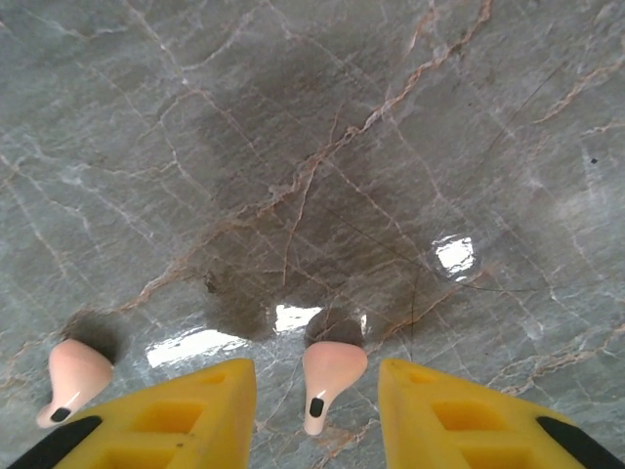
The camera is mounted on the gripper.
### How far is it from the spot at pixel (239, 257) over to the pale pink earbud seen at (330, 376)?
3.8 centimeters

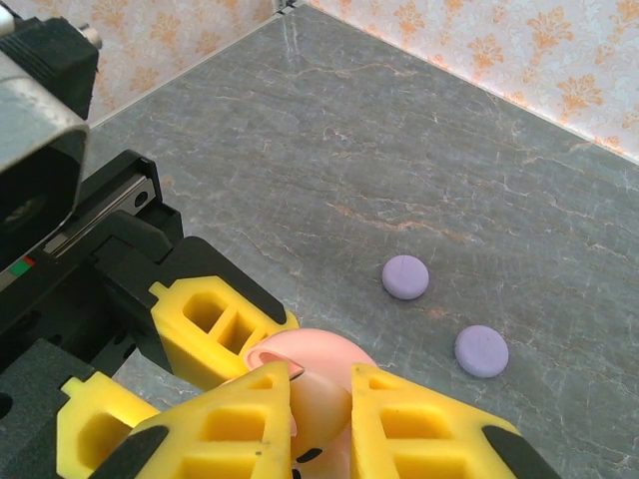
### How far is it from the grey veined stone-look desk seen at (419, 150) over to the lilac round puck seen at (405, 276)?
20.3 centimeters

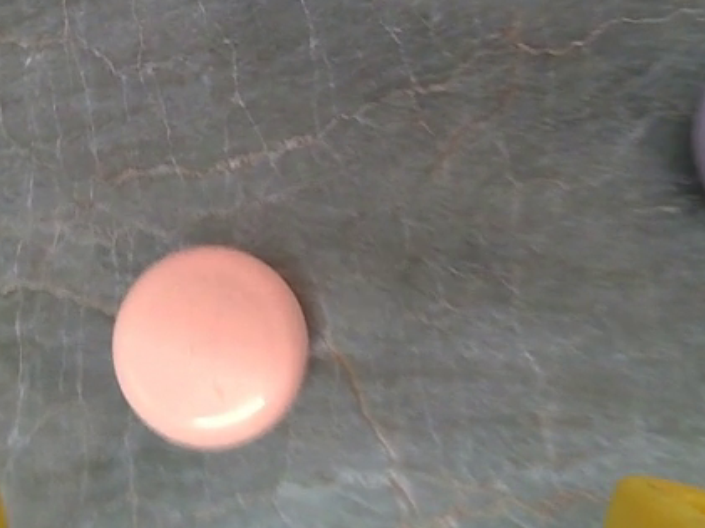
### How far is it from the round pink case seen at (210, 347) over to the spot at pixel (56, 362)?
5.8 centimeters

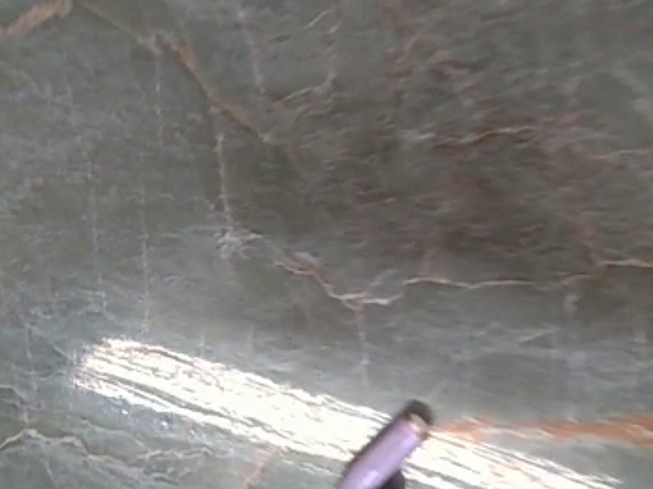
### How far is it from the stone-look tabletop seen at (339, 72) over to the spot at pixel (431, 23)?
1.8 centimeters

